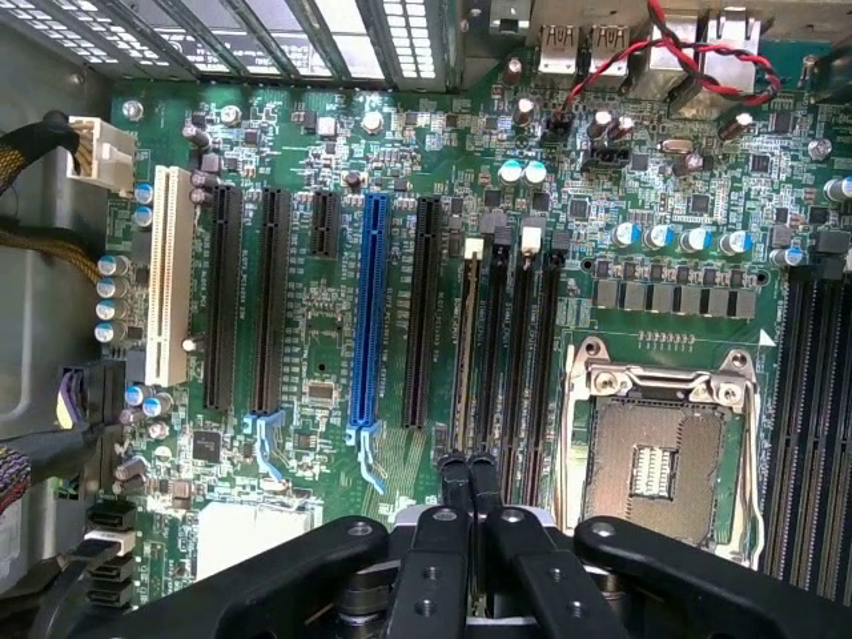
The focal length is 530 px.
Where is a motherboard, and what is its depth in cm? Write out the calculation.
Pixel: (413, 278)
Opposite edges: (104, 340), (787, 300)
Span in the image = √((787 - 104)² + (340 - 300)²) = 684 px
Physical span ≈ 27.1 cm
Depth = focal length × physical span / span in the image = 530 × 27.1 / 684 = 21.0 cm
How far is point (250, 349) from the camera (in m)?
0.216
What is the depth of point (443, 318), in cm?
21.0
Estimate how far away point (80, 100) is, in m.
0.208
